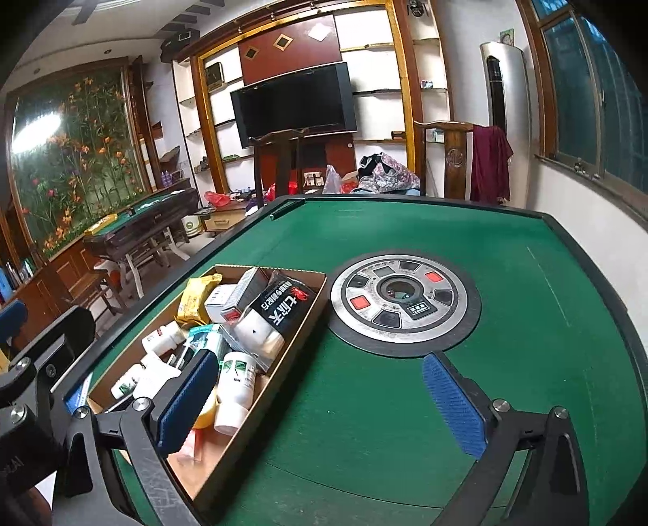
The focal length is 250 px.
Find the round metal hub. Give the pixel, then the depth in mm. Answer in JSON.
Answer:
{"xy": [405, 300], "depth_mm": 314}

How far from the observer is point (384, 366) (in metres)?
0.238

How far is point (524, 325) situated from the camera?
0.234 meters

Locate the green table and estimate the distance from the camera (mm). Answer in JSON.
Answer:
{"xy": [405, 239], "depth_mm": 454}

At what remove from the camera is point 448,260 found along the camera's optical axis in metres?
0.376

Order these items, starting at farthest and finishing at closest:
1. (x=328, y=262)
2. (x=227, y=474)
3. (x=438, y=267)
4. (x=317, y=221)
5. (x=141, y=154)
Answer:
(x=141, y=154)
(x=317, y=221)
(x=328, y=262)
(x=438, y=267)
(x=227, y=474)

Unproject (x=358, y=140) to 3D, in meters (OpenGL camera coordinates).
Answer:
(0.339, 1.264, -1.987)

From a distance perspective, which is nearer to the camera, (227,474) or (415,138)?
(227,474)

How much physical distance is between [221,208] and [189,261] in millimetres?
2185

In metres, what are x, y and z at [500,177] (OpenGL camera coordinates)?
(0.850, 0.486, -0.880)

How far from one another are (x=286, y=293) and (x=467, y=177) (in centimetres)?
123.6

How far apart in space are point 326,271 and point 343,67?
6.806 ft

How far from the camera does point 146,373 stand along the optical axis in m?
0.186

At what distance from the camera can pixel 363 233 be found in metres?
0.495

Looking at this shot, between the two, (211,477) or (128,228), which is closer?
(211,477)

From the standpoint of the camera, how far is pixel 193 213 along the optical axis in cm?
174.4

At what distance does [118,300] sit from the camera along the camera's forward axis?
1.468 metres

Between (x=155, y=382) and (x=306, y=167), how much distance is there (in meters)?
2.399

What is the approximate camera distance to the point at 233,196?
102.49 inches
